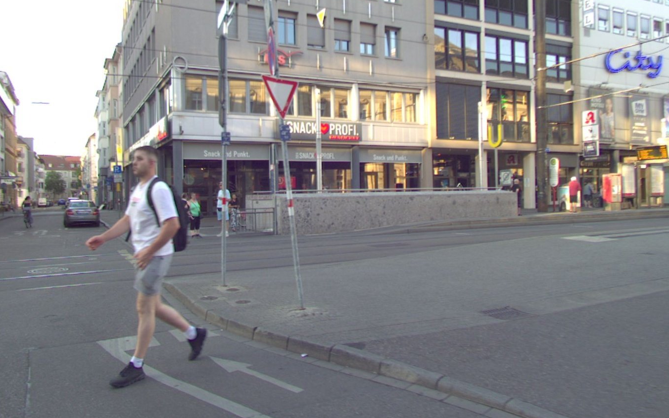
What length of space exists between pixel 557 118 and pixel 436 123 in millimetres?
10834

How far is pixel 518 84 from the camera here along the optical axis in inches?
1324

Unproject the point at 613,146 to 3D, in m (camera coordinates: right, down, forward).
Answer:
(20.59, -4.56, 38.44)

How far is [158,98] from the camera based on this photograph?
26.8 metres

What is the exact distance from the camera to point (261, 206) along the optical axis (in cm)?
2053

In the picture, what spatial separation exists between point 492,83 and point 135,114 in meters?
24.6

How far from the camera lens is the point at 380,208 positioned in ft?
63.9

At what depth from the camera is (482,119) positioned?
27.5 metres

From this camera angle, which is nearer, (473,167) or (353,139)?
(353,139)

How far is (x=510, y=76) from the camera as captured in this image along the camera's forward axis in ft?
110

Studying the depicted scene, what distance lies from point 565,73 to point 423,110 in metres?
13.4

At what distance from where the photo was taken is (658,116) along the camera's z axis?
41.2 meters

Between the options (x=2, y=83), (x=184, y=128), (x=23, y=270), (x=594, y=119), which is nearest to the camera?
(x=23, y=270)

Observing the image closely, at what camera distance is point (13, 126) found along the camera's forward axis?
72037 millimetres

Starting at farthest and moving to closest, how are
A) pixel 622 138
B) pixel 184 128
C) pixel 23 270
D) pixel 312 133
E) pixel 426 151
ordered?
pixel 622 138 > pixel 426 151 > pixel 312 133 > pixel 184 128 > pixel 23 270

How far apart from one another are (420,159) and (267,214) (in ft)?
41.8

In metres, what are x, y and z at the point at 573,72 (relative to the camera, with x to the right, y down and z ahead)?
(16.86, -9.41, 36.26)

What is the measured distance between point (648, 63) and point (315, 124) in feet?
98.6

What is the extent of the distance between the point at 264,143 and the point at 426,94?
10.9 metres

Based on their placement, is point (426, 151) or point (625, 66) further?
point (625, 66)

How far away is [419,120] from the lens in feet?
98.1

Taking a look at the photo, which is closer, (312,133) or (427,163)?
(312,133)

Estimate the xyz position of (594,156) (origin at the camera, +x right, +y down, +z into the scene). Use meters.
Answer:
(17.87, -3.61, 35.71)
